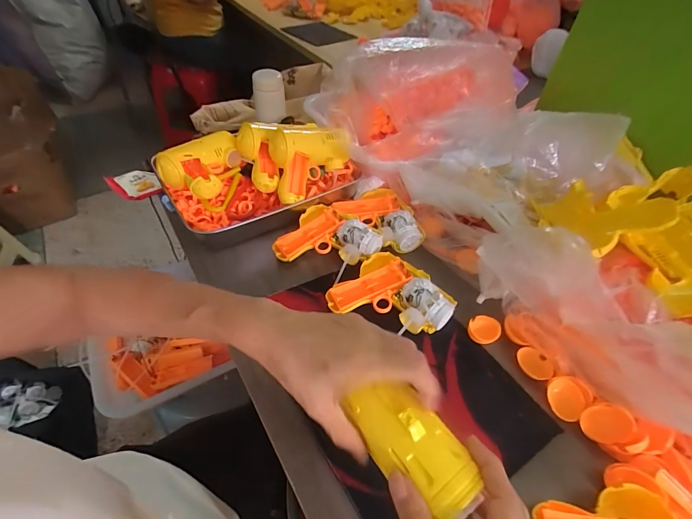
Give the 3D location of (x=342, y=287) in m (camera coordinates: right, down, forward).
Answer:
(-0.005, 0.038, 0.458)

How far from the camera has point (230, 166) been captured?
0.57 m

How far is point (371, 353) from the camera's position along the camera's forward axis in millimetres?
243

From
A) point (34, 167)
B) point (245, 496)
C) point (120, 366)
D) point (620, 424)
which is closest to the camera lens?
point (620, 424)

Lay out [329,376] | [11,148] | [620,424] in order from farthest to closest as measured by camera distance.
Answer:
[11,148]
[620,424]
[329,376]

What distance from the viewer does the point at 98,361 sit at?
2.024ft

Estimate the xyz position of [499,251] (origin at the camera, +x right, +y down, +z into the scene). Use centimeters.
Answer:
(19.8, -1.0, 44.3)

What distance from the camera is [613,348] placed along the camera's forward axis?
33.8 centimetres

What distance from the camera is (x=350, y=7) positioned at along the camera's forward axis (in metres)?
1.53

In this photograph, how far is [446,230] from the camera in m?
0.54

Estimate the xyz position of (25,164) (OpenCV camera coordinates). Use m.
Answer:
(-1.301, -0.384, 1.397)

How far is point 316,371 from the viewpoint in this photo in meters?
0.25

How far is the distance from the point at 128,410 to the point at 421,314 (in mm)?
508

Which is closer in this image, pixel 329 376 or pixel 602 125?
pixel 329 376

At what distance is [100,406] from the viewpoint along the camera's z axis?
584 mm

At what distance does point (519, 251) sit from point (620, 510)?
26.8 centimetres

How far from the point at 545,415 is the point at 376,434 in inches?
9.70

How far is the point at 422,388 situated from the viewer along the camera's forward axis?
240 mm

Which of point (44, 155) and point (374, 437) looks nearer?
point (374, 437)

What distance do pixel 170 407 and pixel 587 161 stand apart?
2.698 ft

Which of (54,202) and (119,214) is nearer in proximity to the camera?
(54,202)

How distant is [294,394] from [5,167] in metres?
1.76

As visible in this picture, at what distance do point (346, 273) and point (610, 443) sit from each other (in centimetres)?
35.1
